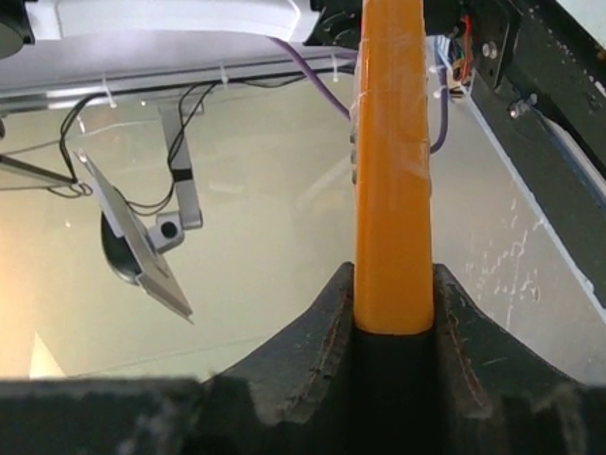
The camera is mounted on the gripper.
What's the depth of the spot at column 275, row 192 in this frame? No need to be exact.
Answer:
It's about 129 cm away.
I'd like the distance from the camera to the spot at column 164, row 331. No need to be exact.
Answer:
That's 161 cm.
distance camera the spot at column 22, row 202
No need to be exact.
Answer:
121 cm from the camera.
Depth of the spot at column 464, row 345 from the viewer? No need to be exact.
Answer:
Estimated at 8 cm.
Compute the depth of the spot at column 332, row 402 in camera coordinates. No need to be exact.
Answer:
Estimated at 7 cm.
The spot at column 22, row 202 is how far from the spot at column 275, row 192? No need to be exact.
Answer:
Just about 48 cm.
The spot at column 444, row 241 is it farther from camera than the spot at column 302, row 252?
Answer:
No.
